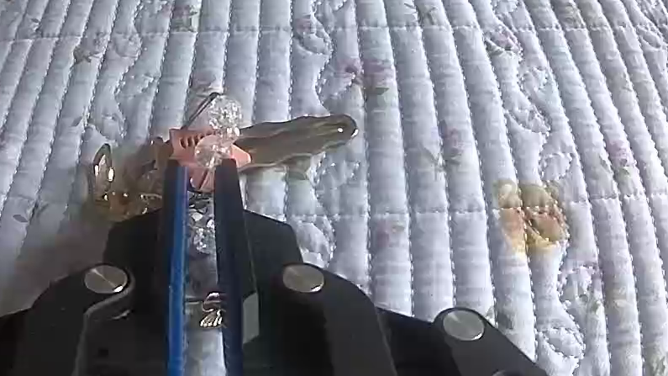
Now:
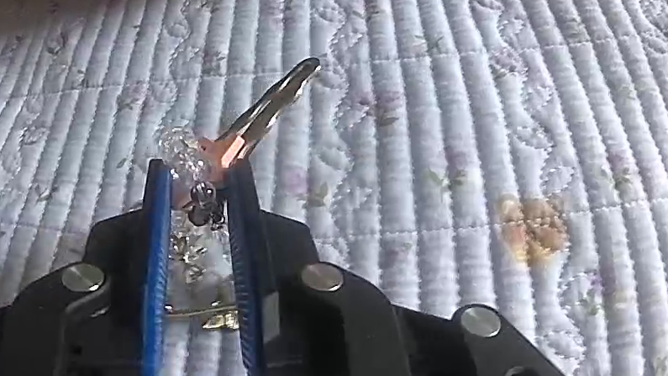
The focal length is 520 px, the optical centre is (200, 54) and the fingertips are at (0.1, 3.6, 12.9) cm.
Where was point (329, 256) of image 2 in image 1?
[312, 238]
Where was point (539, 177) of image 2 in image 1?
[537, 162]
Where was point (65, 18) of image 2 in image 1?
out of view
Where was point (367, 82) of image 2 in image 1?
[354, 49]
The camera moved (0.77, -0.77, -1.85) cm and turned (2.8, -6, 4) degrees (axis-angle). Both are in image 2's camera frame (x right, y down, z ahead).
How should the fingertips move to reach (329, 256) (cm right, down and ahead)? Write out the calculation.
Same point in image 1: (312, 238)
Lens distortion: large, but it has little effect on this depth
Corrected for the turn = (312, 238) rotated by (-2.8, 6, -4) degrees = (387, 263)
Disparity in x = 387 - 329 = 58 px
Pixels from centre = 387 - 200 = 187 px
Depth = (focal length * move right - pixels from centre * move ahead) / disparity = (520 * 0.77 - 187 * (-1.85)) / 58 = (400.4 - (-345.95)) / 58 = 746.35 / 58 = 12.9 cm
Right of the camera ≈ 3.5 cm
Down from the camera ≈ 5.4 cm
Offset = (right, down, depth) - fingertips = (3.5, 5.4, 12.9) - (0.1, 3.6, 12.9) = (3.4, 1.8, 0.0) cm
Between the fingers? maybe
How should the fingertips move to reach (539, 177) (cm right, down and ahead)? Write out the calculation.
Same point in image 1: (537, 162)
Lens distortion: large, but it has little effect on this depth
Corrected for the turn = (537, 162) rotated by (-2.8, 6, -4) degrees = (633, 171)
Disparity in x = 633 - 539 = 94 px
Pixels from centre = 633 - 200 = 433 px
Depth = (focal length * move right - pixels from centre * move ahead) / disparity = (520 * 0.77 - 433 * (-1.85)) / 94 = (400.4 - (-801.05)) / 94 = 1201.45 / 94 = 12.8 cm
Right of the camera ≈ 10.1 cm
Down from the camera ≈ 3.7 cm
Offset = (right, down, depth) - fingertips = (10.1, 3.7, 12.8) - (0.1, 3.6, 12.9) = (10.0, 0.1, -0.1) cm
Between the fingers? no
